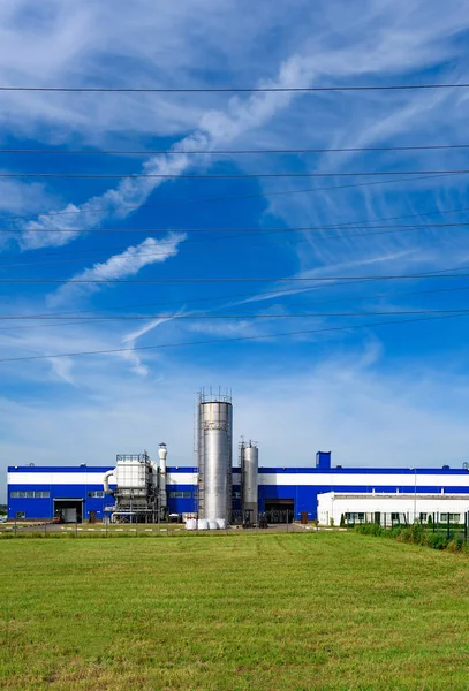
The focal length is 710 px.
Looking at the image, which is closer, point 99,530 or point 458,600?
point 458,600

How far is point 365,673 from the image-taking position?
10477 mm

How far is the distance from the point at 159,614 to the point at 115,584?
5845 mm

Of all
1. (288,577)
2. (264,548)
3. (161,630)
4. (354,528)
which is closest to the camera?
(161,630)

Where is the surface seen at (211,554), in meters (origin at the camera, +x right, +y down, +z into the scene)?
(-1.08, 9.84, 33.62)

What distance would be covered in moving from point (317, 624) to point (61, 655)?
5137 mm

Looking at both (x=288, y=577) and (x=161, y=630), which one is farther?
(x=288, y=577)

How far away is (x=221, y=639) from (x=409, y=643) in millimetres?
3294

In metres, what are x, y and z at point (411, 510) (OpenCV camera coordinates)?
(18.41, 17.15, 74.12)

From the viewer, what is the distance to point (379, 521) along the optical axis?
69.6 metres

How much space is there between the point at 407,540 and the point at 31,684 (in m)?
36.7

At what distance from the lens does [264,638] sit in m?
12.8

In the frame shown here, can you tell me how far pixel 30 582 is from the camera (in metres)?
21.6

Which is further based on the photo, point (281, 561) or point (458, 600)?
point (281, 561)

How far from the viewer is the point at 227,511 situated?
7912 cm

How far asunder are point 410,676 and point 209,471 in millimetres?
69606

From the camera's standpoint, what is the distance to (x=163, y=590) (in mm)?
19484

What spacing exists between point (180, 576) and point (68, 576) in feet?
11.9

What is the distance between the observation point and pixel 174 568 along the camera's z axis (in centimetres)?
2609

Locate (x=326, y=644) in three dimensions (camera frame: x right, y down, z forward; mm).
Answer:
(1595, 5175, 12367)

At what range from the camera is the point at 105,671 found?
10539 mm

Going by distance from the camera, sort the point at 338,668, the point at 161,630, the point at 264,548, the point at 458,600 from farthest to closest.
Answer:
the point at 264,548 → the point at 458,600 → the point at 161,630 → the point at 338,668

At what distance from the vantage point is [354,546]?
129 ft
